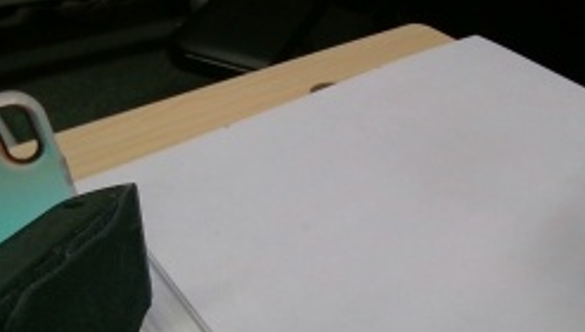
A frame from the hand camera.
**Which would the camera see as farther away: pixel (562, 112) or pixel (126, 24)?**
pixel (126, 24)

**Depth estimate for pixel (79, 141), please. Answer in inches.**
roughly 19.5 inches

**How distant is pixel (129, 167) from pixel (79, 141)? Answer in inches.**
roughly 3.3 inches

**What's the depth of pixel (361, 243) in this frame? Answer in inches.**
roughly 15.0 inches

**Which one is deeper in the image, pixel (129, 167) or pixel (489, 316)?**
pixel (129, 167)

**Report the depth value at pixel (110, 98). Answer in inches.**
roughly 65.1 inches

